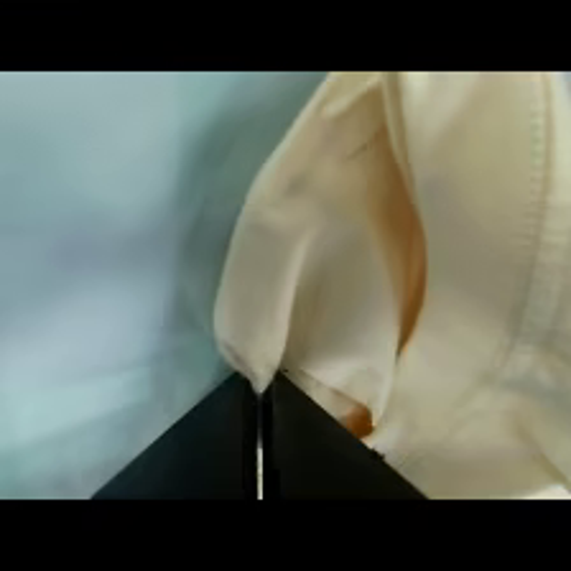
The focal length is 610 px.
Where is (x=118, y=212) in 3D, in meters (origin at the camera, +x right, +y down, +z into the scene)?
(-0.029, -0.016, 0.121)

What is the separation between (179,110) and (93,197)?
2.3 cm

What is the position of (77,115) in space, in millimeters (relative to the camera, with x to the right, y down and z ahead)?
(-33, -32, 108)

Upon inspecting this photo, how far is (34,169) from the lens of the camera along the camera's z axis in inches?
4.31

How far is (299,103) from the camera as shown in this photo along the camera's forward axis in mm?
125

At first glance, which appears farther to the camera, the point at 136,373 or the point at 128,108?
the point at 136,373

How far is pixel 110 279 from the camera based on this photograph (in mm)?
129

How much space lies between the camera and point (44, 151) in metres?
0.109

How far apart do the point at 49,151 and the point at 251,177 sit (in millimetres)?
41

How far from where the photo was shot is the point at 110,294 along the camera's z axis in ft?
0.429

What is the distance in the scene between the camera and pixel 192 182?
12.5 centimetres

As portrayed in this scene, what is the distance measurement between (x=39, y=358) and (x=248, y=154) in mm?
62

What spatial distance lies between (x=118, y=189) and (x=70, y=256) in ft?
0.055

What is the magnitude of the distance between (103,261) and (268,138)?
4.3cm

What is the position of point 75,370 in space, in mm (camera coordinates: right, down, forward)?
(-43, 17, 138)

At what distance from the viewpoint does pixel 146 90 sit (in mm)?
111

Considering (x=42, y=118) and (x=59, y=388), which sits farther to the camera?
(x=59, y=388)

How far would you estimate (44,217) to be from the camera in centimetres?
11.5

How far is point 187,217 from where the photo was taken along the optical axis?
12.9 centimetres
